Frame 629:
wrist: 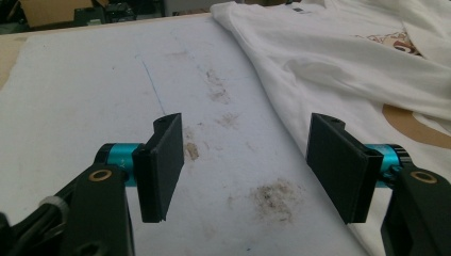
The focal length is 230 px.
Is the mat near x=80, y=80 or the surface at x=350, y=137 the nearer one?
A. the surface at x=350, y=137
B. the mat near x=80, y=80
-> A
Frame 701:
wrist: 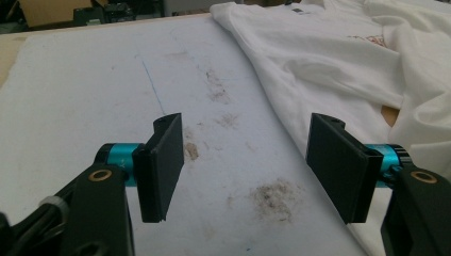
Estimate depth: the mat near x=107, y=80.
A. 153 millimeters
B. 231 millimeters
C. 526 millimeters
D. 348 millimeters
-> B
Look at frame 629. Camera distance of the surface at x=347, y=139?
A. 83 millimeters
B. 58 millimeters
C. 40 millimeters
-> A
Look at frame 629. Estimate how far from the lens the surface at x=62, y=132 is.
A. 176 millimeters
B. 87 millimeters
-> A
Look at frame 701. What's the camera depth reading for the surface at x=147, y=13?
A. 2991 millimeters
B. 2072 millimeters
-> B
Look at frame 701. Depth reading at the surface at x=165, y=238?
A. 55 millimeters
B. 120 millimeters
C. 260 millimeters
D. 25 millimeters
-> B
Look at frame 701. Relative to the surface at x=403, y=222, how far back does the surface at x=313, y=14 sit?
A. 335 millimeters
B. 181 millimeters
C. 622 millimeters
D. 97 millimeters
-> A
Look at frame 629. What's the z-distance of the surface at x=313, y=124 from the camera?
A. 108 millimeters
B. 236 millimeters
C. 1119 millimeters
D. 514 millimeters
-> A
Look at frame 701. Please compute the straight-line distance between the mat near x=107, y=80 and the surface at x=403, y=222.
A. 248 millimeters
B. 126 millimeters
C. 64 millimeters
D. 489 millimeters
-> A
